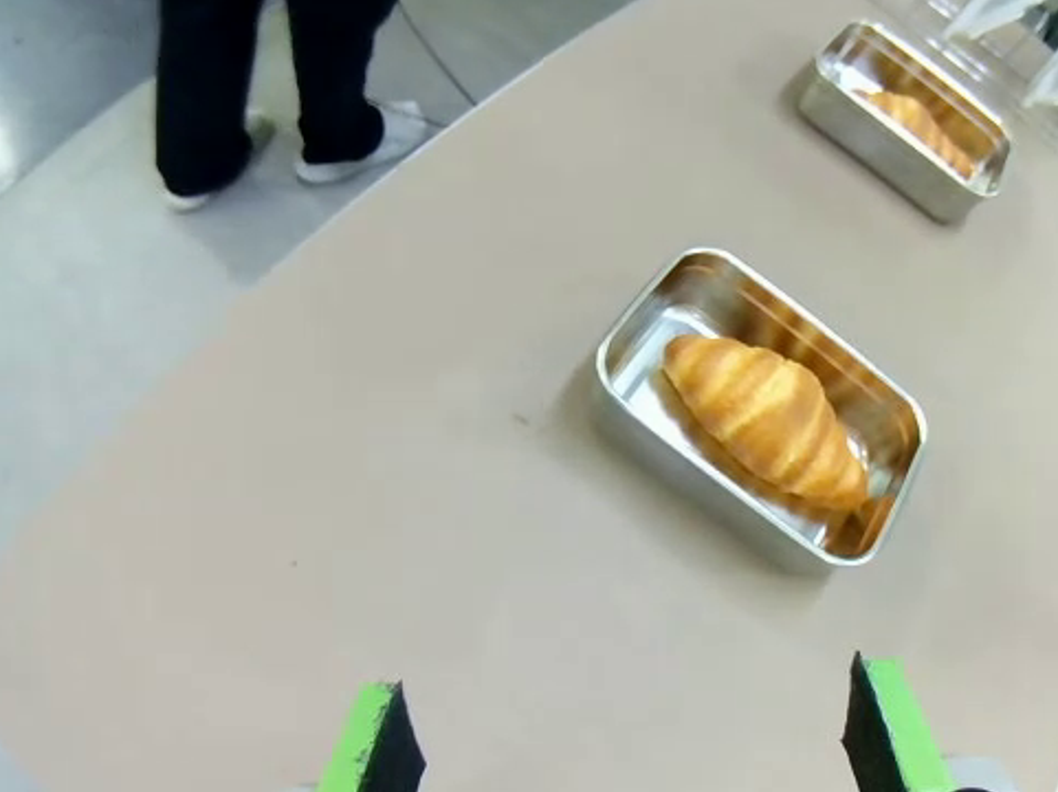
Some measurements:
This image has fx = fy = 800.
Judging from the image, how far is the golden croissant-like bread near (x=762, y=405) from the container near (x=709, y=291)? No need to be exact.
8 centimetres
What's the end-to-end length of the golden croissant-like bread near (x=762, y=405)? No need to be exact.
14 centimetres
From where this photo was taken, how far away is the golden croissant-like bread near (x=762, y=405)? No need to be exact.
44 centimetres
